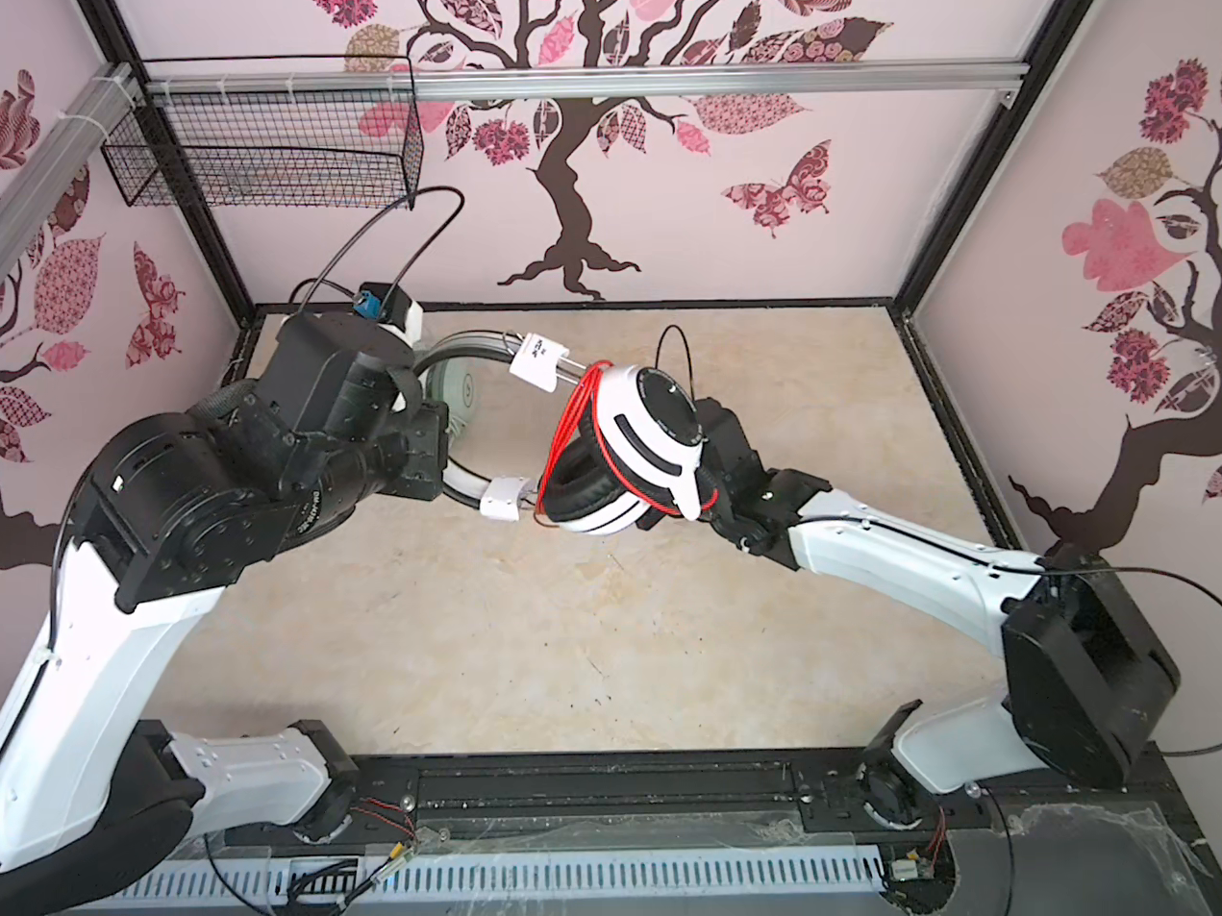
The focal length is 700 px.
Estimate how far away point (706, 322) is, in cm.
121.9
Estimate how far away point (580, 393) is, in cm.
48.3
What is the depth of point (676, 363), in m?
1.158
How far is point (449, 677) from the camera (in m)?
0.846
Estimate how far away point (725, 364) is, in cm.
116.3
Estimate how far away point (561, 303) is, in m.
1.262
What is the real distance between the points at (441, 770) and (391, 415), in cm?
51.8
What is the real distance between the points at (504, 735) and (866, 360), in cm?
81.3
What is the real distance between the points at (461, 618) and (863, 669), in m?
0.502
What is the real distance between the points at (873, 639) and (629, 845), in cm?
37.8
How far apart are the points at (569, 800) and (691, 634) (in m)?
0.236
